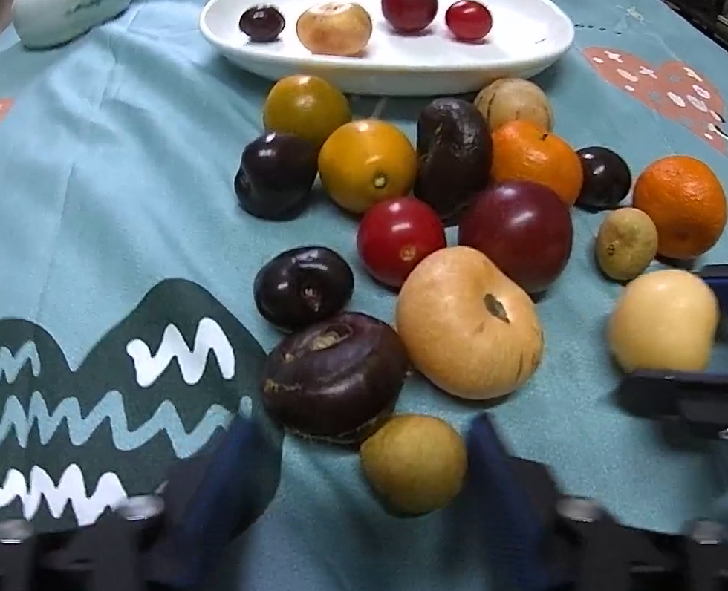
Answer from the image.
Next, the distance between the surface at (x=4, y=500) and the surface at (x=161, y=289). Looks like 3.7 in.
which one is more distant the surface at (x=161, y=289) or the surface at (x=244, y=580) The more distant is the surface at (x=161, y=289).
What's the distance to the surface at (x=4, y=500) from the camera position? Approximately 4.0 in.
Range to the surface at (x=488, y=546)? I'd say 4.2 in.
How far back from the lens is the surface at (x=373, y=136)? It's about 6.2 in away.
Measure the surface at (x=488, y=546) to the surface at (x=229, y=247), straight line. Straight line: 5.3 in.
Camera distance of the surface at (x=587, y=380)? Depth: 5.5 in.
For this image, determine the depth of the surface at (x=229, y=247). 6.6 in.
